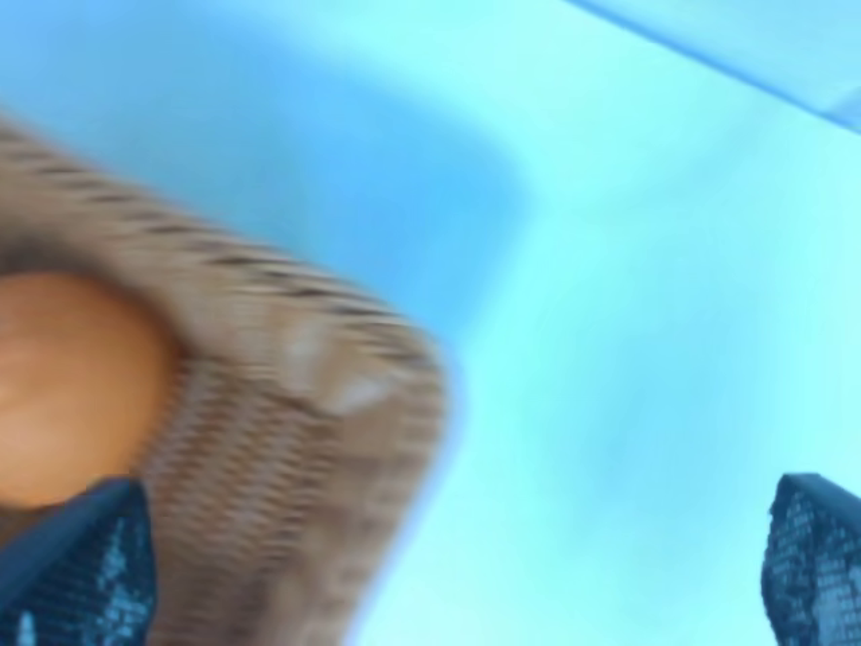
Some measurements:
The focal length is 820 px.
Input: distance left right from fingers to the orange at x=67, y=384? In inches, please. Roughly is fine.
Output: 5 inches left
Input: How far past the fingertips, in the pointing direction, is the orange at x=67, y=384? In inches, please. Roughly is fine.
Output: around 5 inches
